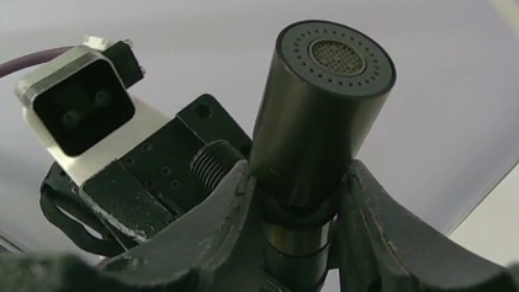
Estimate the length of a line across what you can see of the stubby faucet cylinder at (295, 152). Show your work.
Actual size ≈ 2.6 cm
Edges: (253, 137), (347, 171)
Apparent size = √((347 − 253)² + (171 − 137)²) = 100 px
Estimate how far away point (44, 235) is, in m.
0.744
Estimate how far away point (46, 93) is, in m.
0.216
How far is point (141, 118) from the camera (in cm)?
25.2
